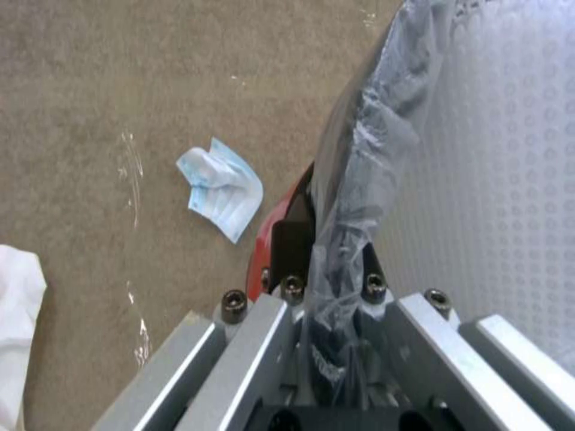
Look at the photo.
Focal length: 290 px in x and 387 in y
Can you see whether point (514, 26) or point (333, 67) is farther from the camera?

point (333, 67)

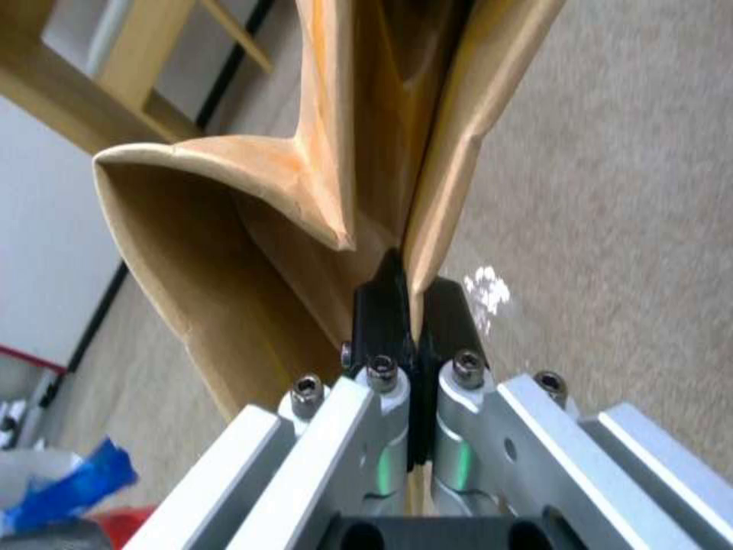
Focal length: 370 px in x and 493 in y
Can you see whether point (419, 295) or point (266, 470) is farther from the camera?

point (419, 295)

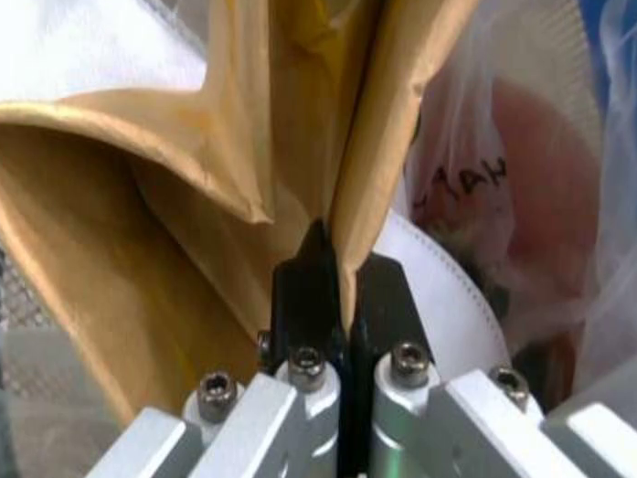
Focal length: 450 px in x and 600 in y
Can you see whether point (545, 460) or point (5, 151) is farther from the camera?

point (5, 151)

